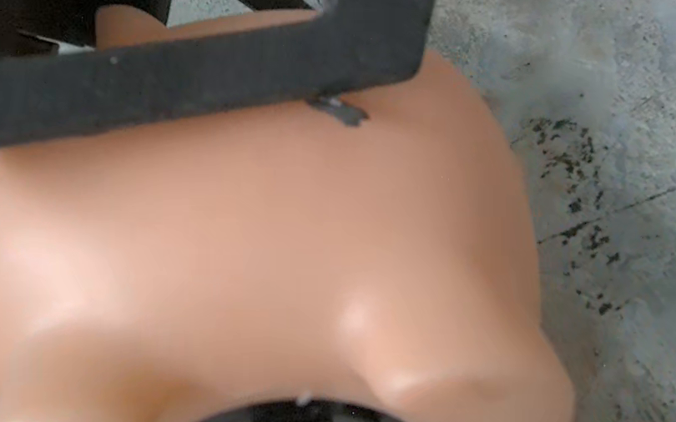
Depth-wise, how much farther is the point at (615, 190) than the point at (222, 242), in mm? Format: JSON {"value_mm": 82}
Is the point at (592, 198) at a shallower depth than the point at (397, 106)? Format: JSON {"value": false}
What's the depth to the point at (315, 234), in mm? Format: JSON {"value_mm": 82}
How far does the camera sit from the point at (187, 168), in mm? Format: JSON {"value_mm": 82}
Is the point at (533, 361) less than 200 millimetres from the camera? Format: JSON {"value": true}
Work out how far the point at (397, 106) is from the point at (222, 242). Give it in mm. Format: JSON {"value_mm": 34}
